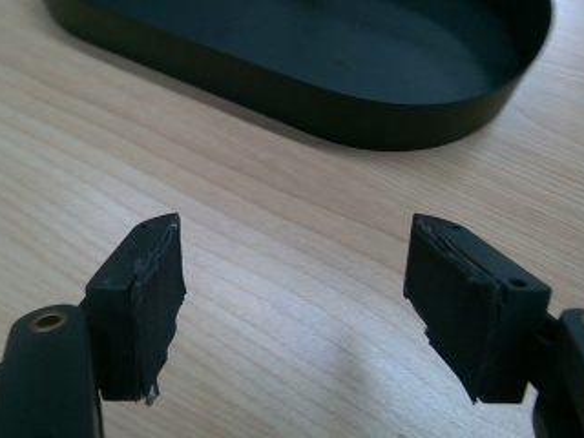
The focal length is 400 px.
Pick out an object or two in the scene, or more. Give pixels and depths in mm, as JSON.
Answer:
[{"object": "tray", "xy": [312, 55], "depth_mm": 215}]

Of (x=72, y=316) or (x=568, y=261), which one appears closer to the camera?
(x=72, y=316)

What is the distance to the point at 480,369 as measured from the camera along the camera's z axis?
0.073 metres

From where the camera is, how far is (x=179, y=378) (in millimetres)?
134

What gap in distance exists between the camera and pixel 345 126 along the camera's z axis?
17.7cm

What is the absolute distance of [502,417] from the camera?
135 mm

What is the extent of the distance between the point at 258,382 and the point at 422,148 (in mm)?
125

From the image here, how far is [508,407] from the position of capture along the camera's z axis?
5.34 inches

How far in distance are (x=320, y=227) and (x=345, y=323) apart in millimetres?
40

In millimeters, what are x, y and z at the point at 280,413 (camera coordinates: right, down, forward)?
(-4, 64, 131)

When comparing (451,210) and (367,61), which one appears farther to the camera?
(367,61)

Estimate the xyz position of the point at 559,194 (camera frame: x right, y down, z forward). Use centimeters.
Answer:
(11.4, -1.1, 17.9)

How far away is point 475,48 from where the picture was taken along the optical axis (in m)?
0.222

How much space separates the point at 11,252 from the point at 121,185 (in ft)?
0.169

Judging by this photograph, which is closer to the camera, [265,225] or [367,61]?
[265,225]

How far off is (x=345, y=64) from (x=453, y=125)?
68 mm

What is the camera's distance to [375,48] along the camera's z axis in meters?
0.220

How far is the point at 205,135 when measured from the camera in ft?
0.612
